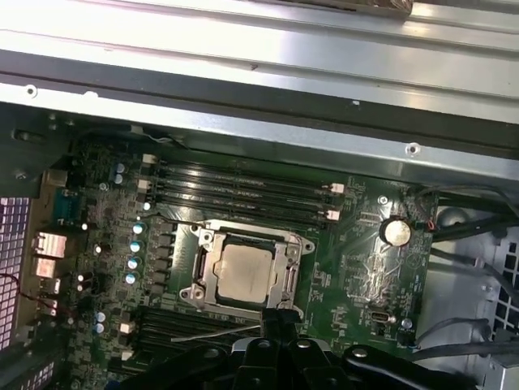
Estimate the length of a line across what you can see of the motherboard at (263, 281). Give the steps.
Real span ≈ 30.2 cm
Opposite edges: (38, 258), (420, 298)
Apparent span = √((420 - 38)² + (298 - 258)²) = 384 px
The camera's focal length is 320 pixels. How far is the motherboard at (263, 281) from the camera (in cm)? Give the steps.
Depth = focal length × real span / apparent span = 320 × 30.2 / 384 = 25.2 cm
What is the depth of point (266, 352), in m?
0.109
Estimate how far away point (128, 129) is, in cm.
22.5
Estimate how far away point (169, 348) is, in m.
0.265
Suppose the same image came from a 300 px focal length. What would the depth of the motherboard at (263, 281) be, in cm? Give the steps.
Depth = focal length × real span / apparent span = 300 × 30.2 / 384 = 23.6 cm
